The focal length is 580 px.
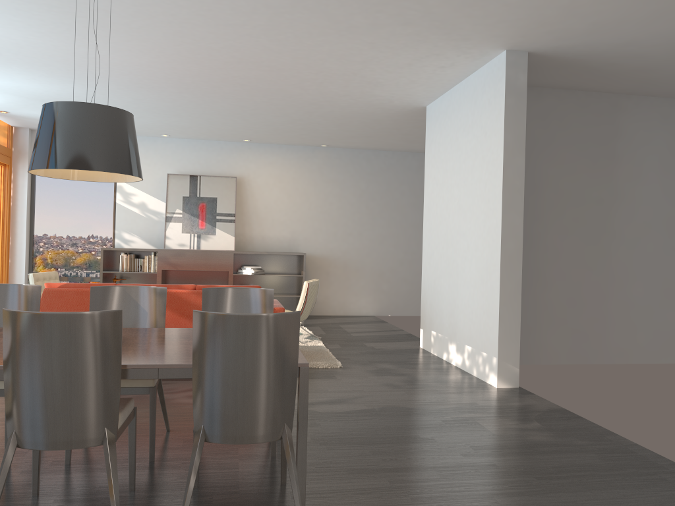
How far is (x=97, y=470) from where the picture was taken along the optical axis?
3.20 meters

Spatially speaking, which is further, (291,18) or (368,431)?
(291,18)

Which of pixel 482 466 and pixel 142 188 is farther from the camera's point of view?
pixel 142 188

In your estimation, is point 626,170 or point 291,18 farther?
point 626,170

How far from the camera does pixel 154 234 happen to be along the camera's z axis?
10.4 m

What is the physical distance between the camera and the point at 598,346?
6769mm

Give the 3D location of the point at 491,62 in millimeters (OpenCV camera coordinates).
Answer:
(1512, -1824, 5741)

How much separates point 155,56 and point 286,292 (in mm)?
5547

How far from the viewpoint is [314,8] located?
15.2 ft

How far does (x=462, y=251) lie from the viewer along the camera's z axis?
633cm

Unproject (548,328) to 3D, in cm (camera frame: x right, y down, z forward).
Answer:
(240, 92, 665)

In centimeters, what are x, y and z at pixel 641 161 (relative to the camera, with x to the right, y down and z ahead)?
(357, -102, 686)

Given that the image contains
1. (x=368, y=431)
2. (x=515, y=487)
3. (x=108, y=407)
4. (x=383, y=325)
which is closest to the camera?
(x=108, y=407)

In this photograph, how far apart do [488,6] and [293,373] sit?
132 inches

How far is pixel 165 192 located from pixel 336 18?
6.46 metres

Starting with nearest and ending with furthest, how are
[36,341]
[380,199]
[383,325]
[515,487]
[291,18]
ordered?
[36,341]
[515,487]
[291,18]
[383,325]
[380,199]

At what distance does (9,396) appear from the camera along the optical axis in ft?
7.94

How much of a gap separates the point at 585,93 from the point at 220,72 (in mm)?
4146

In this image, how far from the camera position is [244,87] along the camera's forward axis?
696cm

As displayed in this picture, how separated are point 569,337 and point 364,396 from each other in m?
3.00

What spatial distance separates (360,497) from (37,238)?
9016 mm

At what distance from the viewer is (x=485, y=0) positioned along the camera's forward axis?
14.4ft

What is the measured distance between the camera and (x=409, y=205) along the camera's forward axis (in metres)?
11.2
